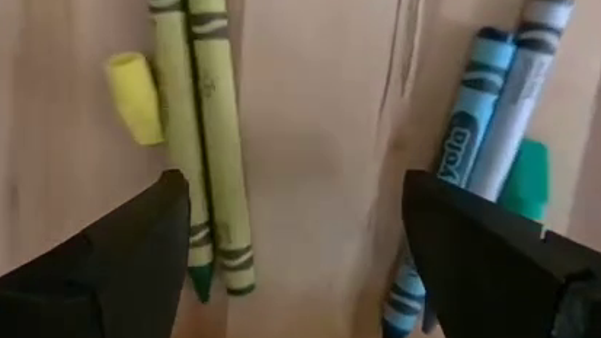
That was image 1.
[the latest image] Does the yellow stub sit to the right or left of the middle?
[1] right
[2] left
2
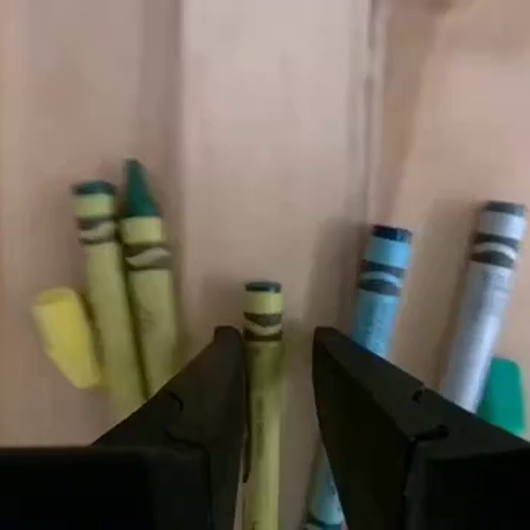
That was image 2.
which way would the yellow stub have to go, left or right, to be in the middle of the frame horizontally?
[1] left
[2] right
2
